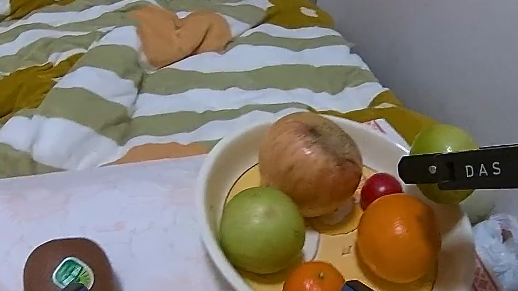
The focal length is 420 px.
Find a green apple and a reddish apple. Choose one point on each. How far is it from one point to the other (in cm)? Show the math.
Green apple: at (261, 231), depth: about 23.4 cm
Reddish apple: at (310, 162), depth: about 25.4 cm
Difference in the image plane: about 5.2 cm
Depth difference = 25.4 - 23.4 = 2.0 cm
Distance = sqrt(difference in the image plane^2 + depth difference^2) = sqrt(5.2^2 + 2.0^2) = 5.6 cm
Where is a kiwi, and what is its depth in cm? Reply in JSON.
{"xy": [70, 269], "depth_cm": 20.9}
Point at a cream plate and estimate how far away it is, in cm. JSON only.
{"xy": [215, 189], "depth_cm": 28.4}
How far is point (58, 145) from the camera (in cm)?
54.8
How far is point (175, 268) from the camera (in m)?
0.264
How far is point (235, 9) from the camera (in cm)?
92.6
